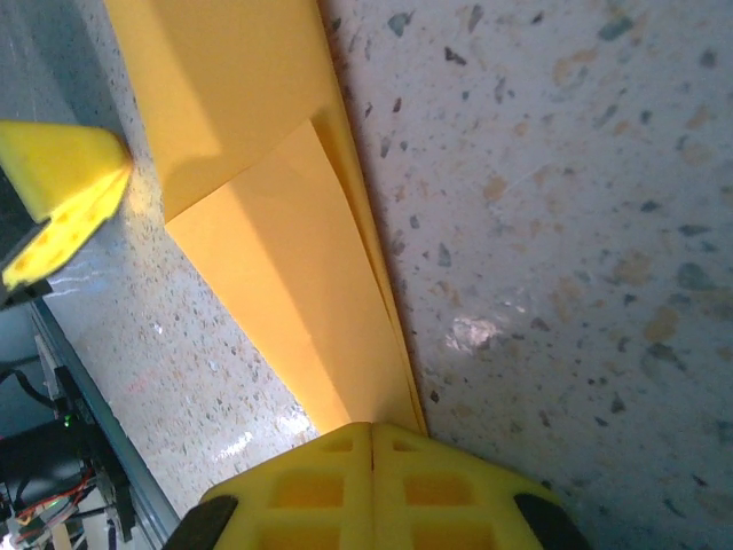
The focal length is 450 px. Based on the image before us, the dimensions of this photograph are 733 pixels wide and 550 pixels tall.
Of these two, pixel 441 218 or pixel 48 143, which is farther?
pixel 48 143

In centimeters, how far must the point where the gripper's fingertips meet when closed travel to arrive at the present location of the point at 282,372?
3.5

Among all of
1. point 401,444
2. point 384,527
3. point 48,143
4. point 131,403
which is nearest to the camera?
point 384,527

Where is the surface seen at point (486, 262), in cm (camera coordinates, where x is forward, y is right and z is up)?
(6.6, 1.7, 0.2)

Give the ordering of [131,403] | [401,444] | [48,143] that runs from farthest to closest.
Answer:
[131,403] → [48,143] → [401,444]

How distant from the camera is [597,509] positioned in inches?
2.43

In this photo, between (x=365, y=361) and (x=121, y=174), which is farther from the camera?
(x=121, y=174)

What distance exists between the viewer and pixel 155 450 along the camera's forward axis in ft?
0.819

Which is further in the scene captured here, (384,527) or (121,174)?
(121,174)

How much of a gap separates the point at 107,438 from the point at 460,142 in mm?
404

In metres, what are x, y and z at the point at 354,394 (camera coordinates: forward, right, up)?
(0.096, -0.003, -0.025)

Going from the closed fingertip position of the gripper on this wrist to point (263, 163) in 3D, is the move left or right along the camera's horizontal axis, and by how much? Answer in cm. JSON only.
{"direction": "left", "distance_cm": 2.5}

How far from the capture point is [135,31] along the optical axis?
0.134 meters

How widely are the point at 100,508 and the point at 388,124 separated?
0.496 metres

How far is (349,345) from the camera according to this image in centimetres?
9.3

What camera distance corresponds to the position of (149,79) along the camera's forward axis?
13.7cm

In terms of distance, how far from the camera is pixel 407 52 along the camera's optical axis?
68mm

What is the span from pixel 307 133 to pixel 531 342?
0.056m

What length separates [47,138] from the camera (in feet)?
0.486

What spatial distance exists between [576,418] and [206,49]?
111 mm

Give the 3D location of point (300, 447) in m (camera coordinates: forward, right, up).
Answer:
(0.079, -0.012, -0.030)

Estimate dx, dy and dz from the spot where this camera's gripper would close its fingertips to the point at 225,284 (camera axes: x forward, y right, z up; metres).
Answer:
(0.036, -0.043, 0.033)

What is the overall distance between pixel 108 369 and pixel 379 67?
0.303 metres

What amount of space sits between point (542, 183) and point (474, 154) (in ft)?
0.036

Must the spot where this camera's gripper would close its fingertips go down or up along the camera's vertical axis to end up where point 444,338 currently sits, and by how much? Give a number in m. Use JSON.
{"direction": "up", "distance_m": 0.025}

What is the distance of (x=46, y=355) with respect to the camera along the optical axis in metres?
0.557

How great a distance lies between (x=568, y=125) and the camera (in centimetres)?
5.3
